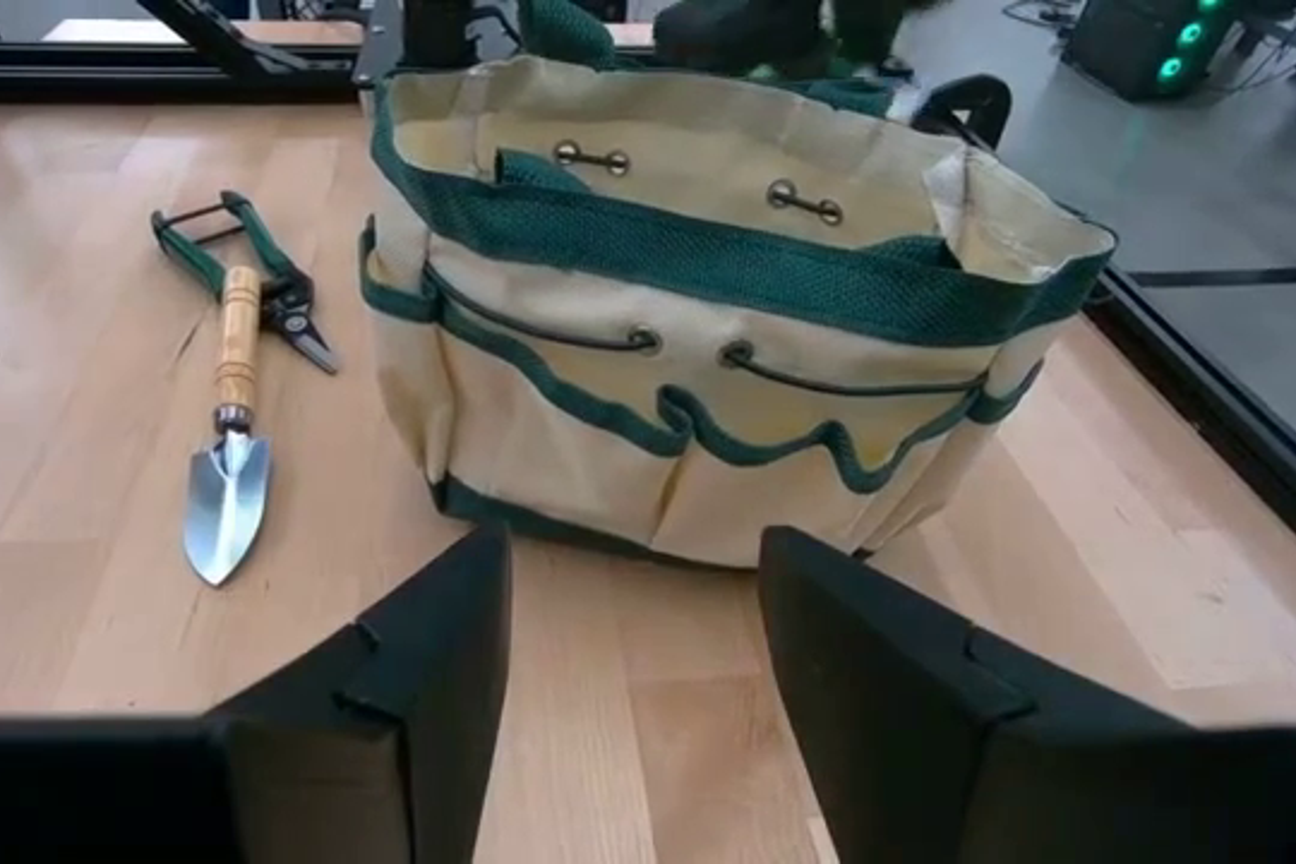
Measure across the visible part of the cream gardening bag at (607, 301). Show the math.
Real span ≈ 19.1 cm
Opposite edges: (360, 259), (1032, 375)
Span in the image = √((1032 - 360)² + (375 - 259)²) = 682 px
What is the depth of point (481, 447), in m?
0.263
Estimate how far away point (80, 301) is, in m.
0.401
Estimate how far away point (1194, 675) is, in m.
0.271
